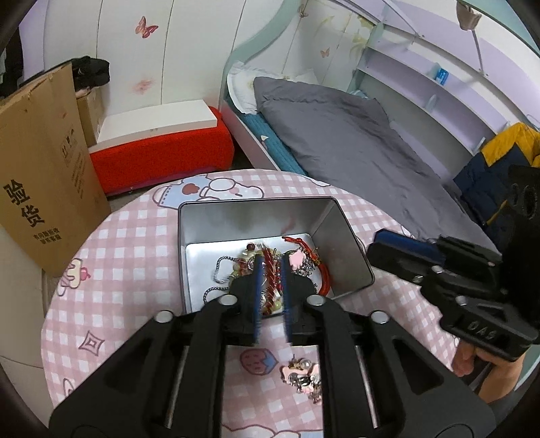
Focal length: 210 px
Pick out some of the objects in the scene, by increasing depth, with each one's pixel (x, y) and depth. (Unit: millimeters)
1. gray metal tray: [208, 231]; 186 mm
2. red cord bracelet: [324, 290]; 197 mm
3. white box: [117, 129]; 763 mm
4. red stool: [129, 166]; 822 mm
5. gray blanket: [344, 141]; 882 mm
6. white pillow: [240, 76]; 1030 mm

